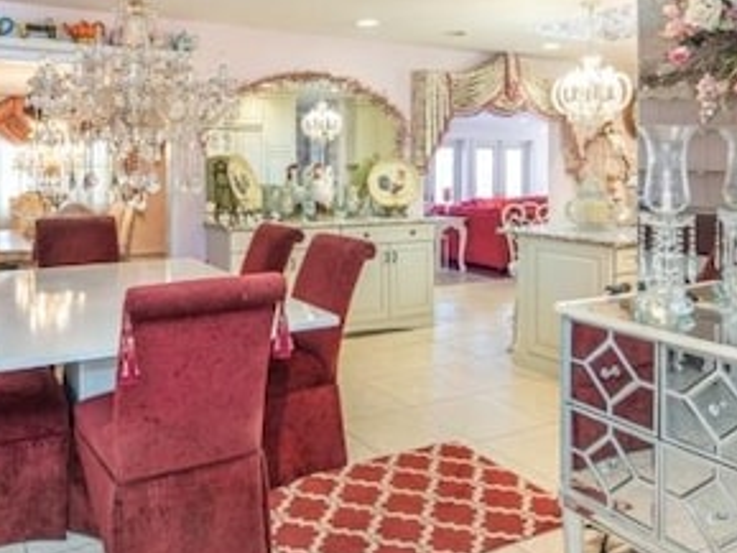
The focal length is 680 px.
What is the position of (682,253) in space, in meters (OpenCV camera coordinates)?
(1.01, -0.10, 2.38)

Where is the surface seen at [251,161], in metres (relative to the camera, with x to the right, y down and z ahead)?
(-0.97, -0.95, 5.42)

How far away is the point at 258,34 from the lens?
5.11m

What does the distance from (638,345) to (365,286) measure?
3326mm

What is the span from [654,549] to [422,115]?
4437 millimetres

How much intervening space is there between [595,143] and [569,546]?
5.53 meters

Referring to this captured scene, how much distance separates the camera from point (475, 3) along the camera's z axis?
14.4 feet

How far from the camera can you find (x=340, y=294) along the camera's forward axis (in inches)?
120

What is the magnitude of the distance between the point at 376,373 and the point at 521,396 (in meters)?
0.88

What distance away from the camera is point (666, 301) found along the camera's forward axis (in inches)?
86.5

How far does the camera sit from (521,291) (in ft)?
15.4

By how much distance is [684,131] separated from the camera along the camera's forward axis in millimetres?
2297

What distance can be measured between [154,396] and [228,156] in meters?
3.44

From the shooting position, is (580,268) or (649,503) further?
(580,268)

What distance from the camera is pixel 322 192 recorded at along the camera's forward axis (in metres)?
5.72

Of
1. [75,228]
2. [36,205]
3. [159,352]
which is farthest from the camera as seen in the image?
[36,205]

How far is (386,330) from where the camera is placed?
17.9 feet

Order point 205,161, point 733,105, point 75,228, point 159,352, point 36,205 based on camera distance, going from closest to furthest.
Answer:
point 159,352, point 733,105, point 75,228, point 205,161, point 36,205

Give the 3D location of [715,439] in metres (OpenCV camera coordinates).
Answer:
(0.87, 0.39, 1.95)

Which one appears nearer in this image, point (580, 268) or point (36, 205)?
point (580, 268)

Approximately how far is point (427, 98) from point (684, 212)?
373 cm

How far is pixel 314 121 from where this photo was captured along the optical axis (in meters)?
5.68
